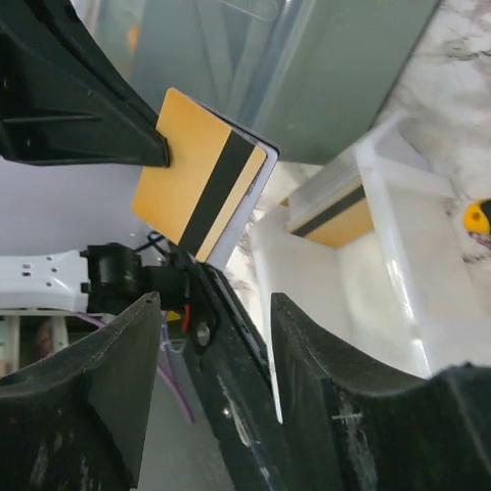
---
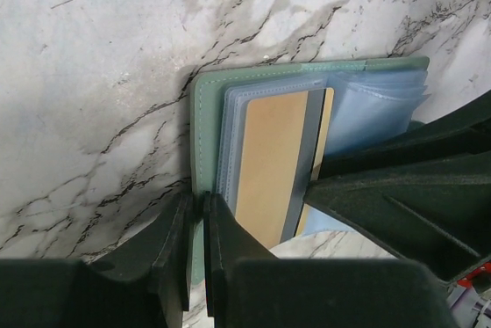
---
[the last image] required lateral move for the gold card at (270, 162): Right.
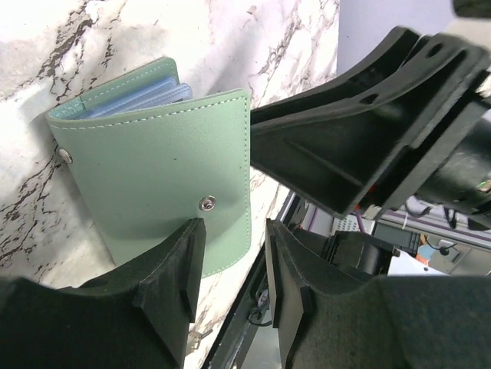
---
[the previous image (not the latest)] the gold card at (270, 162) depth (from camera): 15.9 cm.
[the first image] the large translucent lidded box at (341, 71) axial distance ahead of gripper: 17.6 cm.
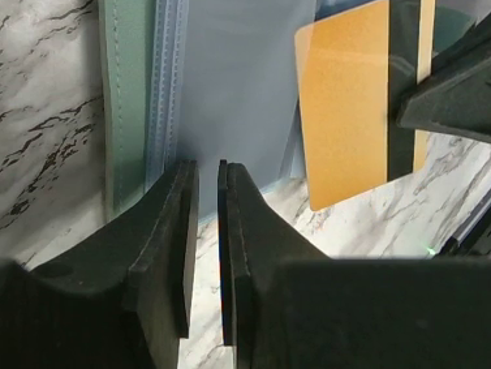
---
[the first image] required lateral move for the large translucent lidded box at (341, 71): Right.
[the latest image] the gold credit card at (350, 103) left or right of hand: Right.
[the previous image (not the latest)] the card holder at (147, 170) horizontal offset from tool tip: 3.4 cm to the left.
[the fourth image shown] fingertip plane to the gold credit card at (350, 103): 3.9 cm.
